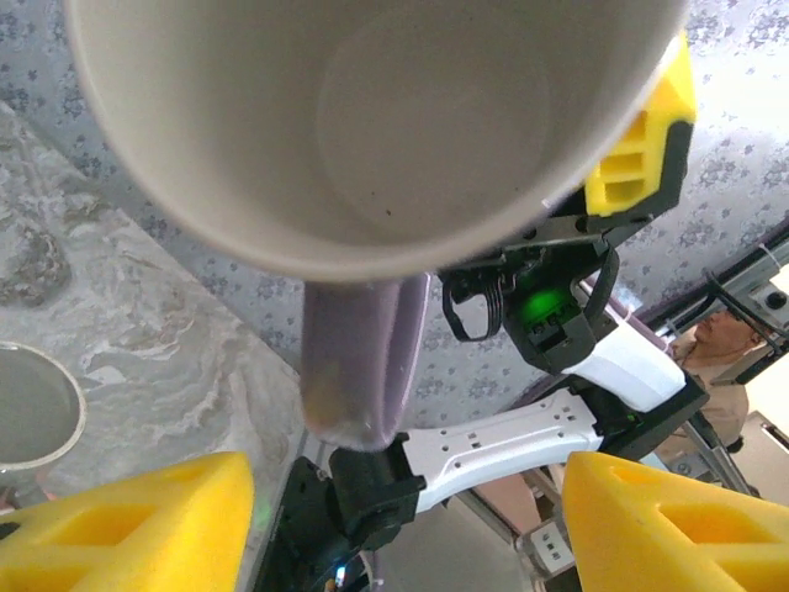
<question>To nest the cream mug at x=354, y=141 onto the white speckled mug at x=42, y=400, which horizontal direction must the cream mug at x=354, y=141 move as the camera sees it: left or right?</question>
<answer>Left.</answer>
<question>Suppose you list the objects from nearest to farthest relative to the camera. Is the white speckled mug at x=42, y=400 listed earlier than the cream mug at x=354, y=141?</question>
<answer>No.</answer>
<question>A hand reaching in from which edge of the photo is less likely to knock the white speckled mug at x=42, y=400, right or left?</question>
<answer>Right.</answer>
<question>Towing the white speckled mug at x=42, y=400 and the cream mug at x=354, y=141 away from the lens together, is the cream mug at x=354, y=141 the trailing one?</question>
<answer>Yes.</answer>
